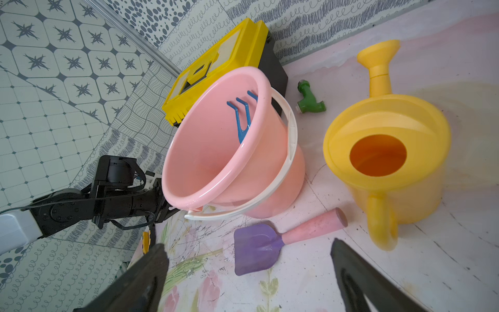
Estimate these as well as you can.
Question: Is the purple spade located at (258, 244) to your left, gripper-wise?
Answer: No

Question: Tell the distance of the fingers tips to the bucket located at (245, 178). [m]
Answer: Something like 0.115 m.

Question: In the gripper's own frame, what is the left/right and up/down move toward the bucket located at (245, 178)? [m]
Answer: Move 0.004 m left and 0.030 m down.

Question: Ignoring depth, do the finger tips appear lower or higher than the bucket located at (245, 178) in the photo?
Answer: The finger tips are lower in the photo.

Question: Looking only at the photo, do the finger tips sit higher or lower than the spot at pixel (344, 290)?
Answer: The finger tips are higher in the photo.

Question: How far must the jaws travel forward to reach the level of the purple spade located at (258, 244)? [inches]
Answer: Around 6.0 in forward.

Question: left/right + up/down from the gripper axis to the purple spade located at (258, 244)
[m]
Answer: Go 0.020 m right and 0.194 m down.

